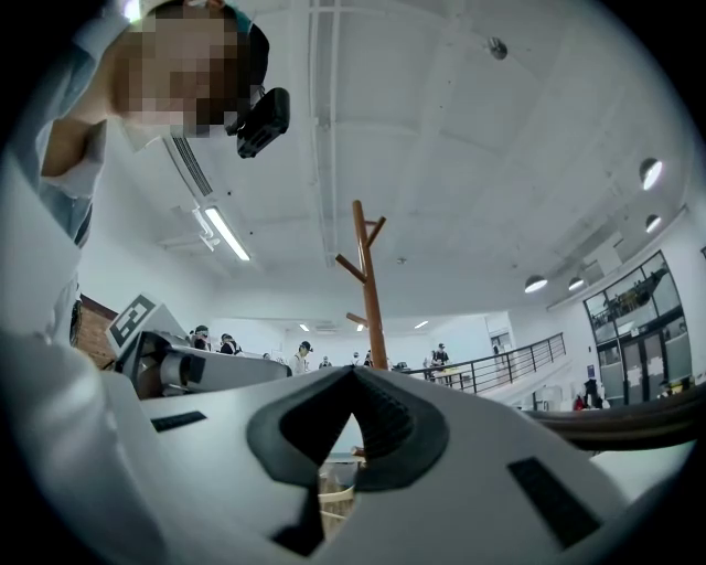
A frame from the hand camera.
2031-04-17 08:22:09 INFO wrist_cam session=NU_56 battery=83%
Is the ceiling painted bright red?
No, the ceiling is white or pale grey.

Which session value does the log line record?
The session recorded is NU_56.

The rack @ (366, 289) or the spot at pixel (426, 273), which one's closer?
Closer: the rack @ (366, 289)

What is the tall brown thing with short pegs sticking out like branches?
A wooden coat rack

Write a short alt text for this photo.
A fisheye view past a gripper's jaws shows a large white room with people in the background.

